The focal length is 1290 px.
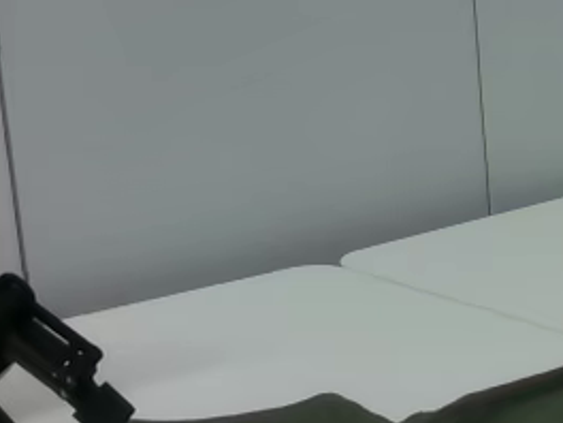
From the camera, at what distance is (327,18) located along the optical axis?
3.270 ft

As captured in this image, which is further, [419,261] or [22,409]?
[419,261]

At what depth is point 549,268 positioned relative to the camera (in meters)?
0.874

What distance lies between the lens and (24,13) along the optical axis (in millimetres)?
893

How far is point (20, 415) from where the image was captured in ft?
2.321

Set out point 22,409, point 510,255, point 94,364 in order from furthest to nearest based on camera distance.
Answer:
point 510,255
point 22,409
point 94,364

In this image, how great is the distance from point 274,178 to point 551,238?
0.706ft

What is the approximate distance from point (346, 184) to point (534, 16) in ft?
0.745

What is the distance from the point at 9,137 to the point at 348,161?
27.0 cm

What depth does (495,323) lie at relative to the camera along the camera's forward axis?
0.770m

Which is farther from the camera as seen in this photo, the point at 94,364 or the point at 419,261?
the point at 419,261

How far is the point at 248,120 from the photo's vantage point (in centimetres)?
97.8

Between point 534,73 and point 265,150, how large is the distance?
26.2 centimetres

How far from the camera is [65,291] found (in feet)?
3.030

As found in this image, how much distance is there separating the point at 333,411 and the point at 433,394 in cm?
5.6

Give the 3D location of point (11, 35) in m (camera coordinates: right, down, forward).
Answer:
(-0.184, -0.121, 0.891)

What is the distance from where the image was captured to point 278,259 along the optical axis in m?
1.004

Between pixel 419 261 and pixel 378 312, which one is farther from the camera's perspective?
pixel 419 261

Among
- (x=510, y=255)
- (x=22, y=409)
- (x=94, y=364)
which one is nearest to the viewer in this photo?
(x=94, y=364)

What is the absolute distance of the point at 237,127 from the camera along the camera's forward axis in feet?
3.200

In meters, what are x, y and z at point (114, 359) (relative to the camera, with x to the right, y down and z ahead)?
(-0.098, 0.087, 0.783)

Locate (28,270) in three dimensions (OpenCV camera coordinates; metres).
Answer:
(-0.176, 0.040, 0.927)

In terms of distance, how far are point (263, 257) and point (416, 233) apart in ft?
0.466
